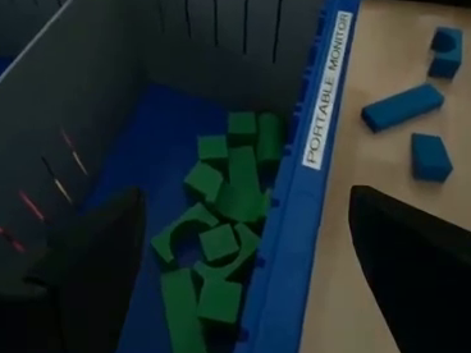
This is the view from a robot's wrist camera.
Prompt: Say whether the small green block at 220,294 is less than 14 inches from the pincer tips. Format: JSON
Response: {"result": true}

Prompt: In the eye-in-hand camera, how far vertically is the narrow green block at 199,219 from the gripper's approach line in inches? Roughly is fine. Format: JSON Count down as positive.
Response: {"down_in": 6}

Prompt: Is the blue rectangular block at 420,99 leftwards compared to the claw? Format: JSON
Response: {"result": false}

